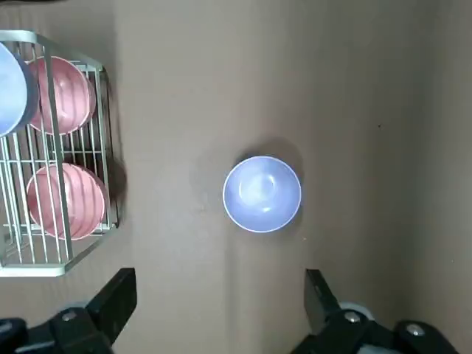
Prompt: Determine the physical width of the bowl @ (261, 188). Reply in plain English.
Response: Something like 137 millimeters.

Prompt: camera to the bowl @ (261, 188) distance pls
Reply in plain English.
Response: 525 millimeters.

